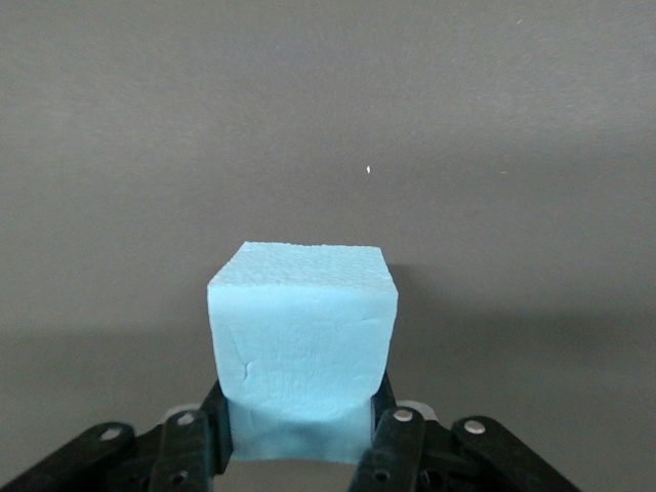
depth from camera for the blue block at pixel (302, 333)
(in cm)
12 cm
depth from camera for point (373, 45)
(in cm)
21 cm
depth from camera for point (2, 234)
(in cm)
22 cm
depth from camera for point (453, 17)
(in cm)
21 cm
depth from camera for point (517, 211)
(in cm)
22 cm
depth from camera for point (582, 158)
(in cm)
22 cm
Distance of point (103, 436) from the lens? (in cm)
11 cm
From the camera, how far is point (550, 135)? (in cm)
21 cm
